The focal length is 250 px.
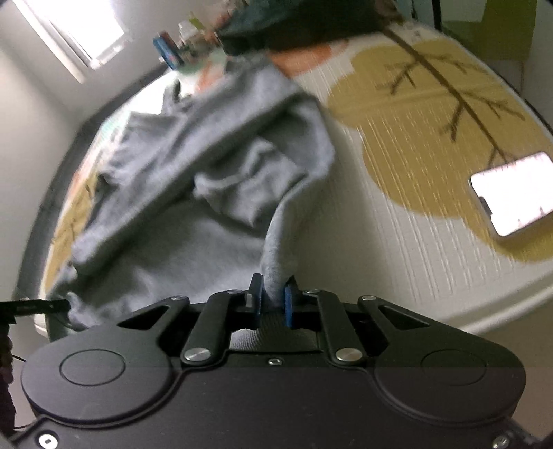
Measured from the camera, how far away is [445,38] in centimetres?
34.2

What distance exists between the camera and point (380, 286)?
212 millimetres

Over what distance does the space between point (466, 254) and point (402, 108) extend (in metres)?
0.214

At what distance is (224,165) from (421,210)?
243 mm

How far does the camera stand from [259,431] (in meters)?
0.034

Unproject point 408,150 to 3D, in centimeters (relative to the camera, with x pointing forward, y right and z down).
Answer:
(26.6, 16.0, -8.6)

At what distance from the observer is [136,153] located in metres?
0.487

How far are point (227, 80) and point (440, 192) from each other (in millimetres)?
420

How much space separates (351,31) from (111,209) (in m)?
0.602

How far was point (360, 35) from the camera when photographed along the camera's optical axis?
43.2 centimetres

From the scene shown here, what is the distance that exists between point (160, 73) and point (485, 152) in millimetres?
1780

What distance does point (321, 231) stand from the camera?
0.855ft

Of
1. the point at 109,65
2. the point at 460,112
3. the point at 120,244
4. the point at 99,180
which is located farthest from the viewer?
the point at 109,65

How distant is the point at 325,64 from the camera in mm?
413

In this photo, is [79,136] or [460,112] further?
[79,136]

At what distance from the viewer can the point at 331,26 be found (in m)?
0.432

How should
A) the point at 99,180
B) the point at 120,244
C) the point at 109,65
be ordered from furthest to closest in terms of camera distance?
1. the point at 109,65
2. the point at 99,180
3. the point at 120,244

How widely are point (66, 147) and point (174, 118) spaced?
1664 mm

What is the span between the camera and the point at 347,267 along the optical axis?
0.764 feet

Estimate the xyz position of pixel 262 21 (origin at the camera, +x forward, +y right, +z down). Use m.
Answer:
(0.485, -0.020, -0.481)

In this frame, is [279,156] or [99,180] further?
[99,180]

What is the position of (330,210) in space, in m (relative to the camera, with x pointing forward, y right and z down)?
(0.269, 0.062, -0.014)
